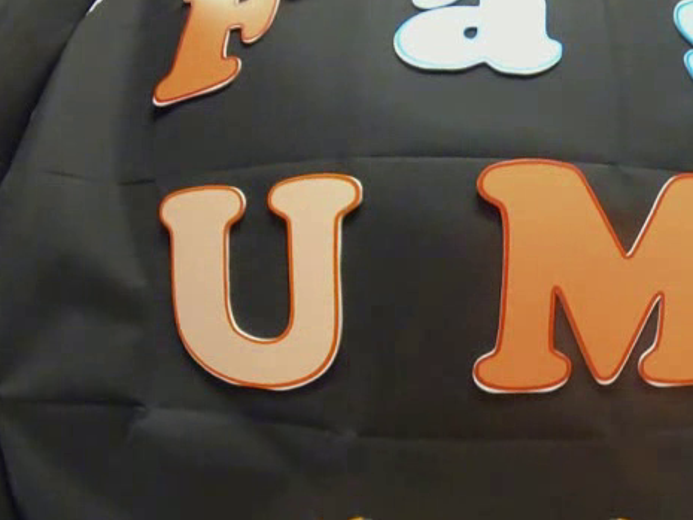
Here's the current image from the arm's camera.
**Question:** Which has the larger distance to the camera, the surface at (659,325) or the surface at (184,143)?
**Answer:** the surface at (184,143)

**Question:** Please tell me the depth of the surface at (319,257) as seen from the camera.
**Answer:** 24.9 inches

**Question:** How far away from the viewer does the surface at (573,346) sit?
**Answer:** 21.1 inches

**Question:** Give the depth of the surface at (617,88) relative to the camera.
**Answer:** 21.6 inches

